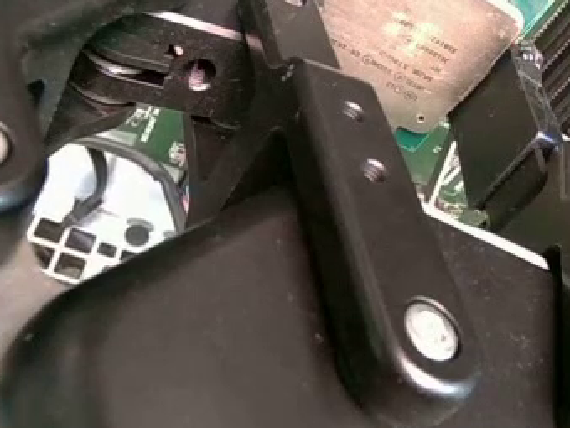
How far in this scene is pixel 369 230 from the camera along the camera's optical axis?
0.245ft

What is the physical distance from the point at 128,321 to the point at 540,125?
96mm

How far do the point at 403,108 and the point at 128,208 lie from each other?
0.551ft

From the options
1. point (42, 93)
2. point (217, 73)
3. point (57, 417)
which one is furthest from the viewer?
point (217, 73)

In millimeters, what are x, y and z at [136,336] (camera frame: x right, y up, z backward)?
(-13, -11, -63)

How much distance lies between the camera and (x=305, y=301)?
0.074 m

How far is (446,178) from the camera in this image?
0.796 feet

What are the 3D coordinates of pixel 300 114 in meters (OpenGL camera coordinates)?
(0.002, 0.013, -0.089)

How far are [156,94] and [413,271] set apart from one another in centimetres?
6.0

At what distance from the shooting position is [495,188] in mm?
134

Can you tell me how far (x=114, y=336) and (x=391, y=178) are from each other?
39mm

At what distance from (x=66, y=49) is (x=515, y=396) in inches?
2.81

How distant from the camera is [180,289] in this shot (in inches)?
2.69

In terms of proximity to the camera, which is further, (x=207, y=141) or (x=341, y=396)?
(x=207, y=141)

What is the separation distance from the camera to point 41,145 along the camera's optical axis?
71 millimetres

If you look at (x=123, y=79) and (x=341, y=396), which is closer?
(x=341, y=396)

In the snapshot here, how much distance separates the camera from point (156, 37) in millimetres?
107

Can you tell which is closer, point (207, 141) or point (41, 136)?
point (41, 136)

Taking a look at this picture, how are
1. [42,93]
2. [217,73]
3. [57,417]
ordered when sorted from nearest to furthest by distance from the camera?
1. [57,417]
2. [42,93]
3. [217,73]

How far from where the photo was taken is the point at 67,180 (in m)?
0.275

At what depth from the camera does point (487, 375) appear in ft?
0.251

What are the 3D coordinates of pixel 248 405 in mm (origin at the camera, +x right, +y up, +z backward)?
(-3, -17, -63)
